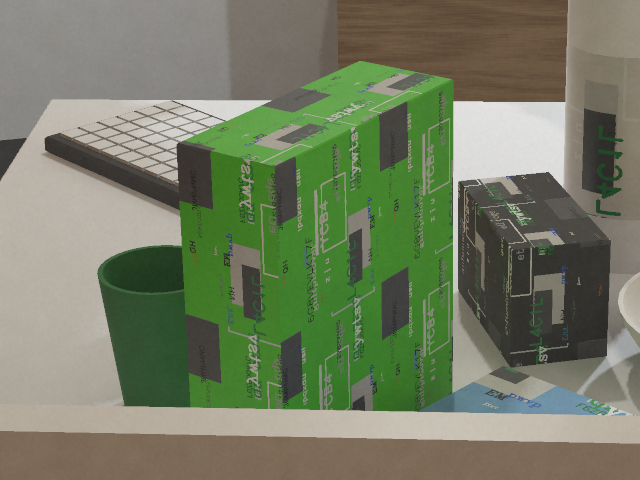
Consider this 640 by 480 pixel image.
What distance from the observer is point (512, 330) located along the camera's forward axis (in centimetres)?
124.4

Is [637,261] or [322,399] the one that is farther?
[637,261]

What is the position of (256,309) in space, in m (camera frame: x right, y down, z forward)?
(-0.033, 0.036, 1.041)

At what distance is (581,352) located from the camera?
4.136 feet

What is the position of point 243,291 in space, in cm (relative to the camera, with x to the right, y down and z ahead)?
(-4.0, 2.7, 104.2)

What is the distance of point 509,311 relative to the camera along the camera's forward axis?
124.3 centimetres

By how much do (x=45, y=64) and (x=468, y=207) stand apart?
8.559ft

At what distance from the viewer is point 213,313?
1.061 metres

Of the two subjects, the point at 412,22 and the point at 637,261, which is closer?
the point at 637,261

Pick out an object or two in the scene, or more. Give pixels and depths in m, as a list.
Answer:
- cup [148,324]: 1.160 m

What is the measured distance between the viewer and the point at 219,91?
3.927 meters

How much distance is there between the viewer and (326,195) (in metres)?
1.044

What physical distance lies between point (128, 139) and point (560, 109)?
0.368 meters

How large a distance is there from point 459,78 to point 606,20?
2098 mm

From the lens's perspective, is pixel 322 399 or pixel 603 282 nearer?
pixel 322 399

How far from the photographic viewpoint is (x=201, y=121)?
164.0 cm

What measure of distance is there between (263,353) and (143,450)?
1.154 ft

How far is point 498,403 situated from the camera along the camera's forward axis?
44.72 inches
